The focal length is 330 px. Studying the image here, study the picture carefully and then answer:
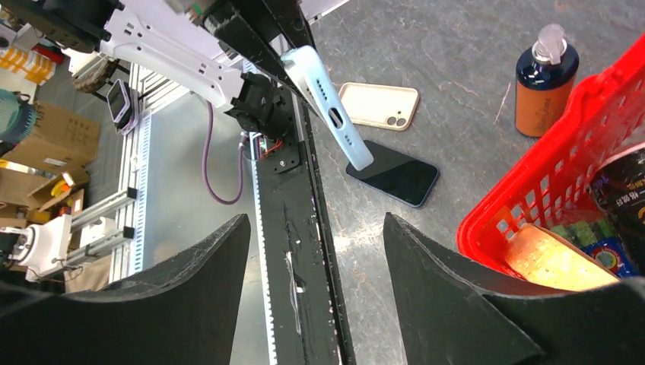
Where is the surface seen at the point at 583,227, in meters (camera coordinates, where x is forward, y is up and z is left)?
(0.329, -0.045, -0.266)

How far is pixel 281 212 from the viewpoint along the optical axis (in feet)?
2.007

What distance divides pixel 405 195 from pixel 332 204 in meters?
0.129

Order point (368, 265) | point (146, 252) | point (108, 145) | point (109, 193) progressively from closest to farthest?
point (368, 265) → point (146, 252) → point (109, 193) → point (108, 145)

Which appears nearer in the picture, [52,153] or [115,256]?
[115,256]

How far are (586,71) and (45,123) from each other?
318.2 cm

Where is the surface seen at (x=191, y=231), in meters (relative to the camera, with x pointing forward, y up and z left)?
(0.716, -0.106, 0.284)

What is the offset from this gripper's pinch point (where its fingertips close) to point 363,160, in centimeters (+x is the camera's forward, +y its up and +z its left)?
(3.5, 3.0, -2.6)

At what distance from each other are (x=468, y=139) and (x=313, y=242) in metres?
0.296

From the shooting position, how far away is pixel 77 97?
10.549ft

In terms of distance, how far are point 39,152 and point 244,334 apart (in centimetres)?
282.0

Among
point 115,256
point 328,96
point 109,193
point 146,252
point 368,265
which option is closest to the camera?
point 328,96

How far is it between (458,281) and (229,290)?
76mm

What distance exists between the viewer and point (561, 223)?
34.6 cm

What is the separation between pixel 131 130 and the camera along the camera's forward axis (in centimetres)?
97.1

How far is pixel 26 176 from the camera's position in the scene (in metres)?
2.661

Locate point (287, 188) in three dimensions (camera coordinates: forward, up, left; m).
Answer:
(0.624, -0.011, 0.063)

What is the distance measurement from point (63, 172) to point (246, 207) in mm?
2802

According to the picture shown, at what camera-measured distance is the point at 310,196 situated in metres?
0.594

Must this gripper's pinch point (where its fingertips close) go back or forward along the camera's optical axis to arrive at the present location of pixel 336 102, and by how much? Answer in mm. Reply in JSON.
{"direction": "forward", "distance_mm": 20}

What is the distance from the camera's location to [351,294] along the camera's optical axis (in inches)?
19.91

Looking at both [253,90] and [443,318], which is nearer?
[443,318]

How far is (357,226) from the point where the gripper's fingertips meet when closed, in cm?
39.5

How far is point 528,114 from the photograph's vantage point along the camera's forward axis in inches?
15.60

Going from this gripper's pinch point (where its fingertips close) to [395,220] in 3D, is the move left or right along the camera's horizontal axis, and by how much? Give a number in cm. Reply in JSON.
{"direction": "right", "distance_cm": 3.2}

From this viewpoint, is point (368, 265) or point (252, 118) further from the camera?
point (252, 118)

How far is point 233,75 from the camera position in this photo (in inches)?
20.94
